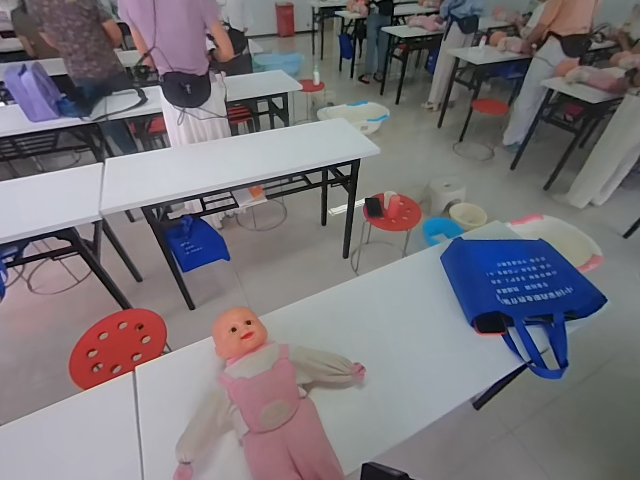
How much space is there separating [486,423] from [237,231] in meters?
1.895

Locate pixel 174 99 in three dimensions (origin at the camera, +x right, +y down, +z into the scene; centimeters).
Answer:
(-75.6, -72.9, 160.7)

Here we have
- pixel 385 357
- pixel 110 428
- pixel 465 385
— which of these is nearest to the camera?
pixel 110 428

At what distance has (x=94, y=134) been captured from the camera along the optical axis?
2.127m

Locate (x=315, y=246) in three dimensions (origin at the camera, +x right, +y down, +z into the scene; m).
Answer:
(-0.034, 0.047, 2.346)

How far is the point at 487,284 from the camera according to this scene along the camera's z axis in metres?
0.856

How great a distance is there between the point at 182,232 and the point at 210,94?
79.7 centimetres

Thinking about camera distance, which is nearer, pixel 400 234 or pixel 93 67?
pixel 400 234

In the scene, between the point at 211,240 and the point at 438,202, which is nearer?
the point at 211,240

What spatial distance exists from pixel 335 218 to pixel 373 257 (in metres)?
0.377

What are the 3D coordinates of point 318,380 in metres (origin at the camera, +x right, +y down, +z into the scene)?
(-0.004, 0.307, 0.676)

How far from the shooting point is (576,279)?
83.2cm

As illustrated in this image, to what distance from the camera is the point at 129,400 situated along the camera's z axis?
675 mm

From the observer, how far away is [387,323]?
91.5 centimetres

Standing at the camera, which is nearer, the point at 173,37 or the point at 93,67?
the point at 173,37

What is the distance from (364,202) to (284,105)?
3.539ft

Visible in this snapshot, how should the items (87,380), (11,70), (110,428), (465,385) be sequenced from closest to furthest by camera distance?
(110,428) < (465,385) < (87,380) < (11,70)

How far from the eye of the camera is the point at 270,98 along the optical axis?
248.5cm

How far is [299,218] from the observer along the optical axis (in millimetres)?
2346

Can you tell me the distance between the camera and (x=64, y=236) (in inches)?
45.68

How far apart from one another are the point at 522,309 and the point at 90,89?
2.416 meters

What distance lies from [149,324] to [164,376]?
0.519m

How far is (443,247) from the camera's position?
0.993 m
